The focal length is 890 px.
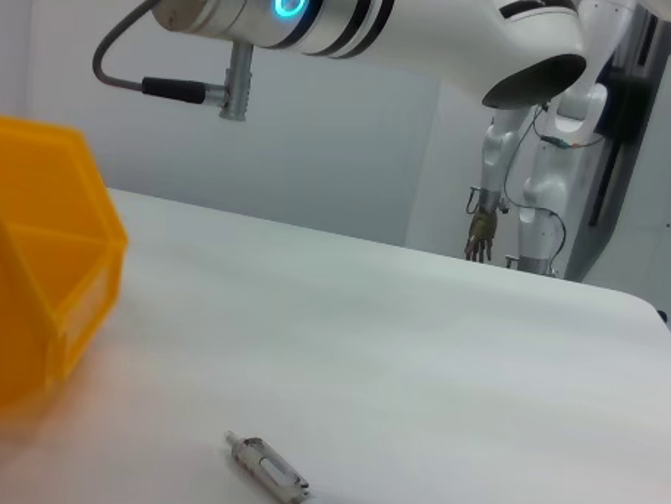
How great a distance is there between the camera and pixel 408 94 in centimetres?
88.8

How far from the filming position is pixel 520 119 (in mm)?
2416

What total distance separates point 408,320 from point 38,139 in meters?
0.293

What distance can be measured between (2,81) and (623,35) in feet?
4.747

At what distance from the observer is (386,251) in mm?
804

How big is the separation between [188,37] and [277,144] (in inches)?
5.27

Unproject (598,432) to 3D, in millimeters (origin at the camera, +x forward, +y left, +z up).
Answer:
(539, -154, -107)

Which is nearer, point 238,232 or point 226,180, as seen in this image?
point 238,232

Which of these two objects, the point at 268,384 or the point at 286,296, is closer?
the point at 268,384

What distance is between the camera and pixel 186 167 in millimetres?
891

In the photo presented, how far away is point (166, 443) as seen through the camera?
0.434 m

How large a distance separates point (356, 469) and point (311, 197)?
493 mm

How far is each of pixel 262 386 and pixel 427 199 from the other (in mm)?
2313

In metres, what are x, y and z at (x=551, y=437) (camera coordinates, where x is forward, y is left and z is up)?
(0.521, -0.123, -0.106)

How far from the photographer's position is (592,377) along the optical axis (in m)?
0.619

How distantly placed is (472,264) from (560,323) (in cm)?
12.3

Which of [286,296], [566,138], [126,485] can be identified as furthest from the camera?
[566,138]

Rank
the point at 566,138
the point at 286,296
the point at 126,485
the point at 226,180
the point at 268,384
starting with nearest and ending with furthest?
the point at 126,485
the point at 268,384
the point at 286,296
the point at 226,180
the point at 566,138

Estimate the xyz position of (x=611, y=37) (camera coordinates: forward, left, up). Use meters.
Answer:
(1.874, -0.555, 0.434)

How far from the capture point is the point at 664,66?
6.443 feet

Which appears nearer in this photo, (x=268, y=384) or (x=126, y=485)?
(x=126, y=485)

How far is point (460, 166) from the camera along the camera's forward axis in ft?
8.809

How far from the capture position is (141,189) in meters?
0.895
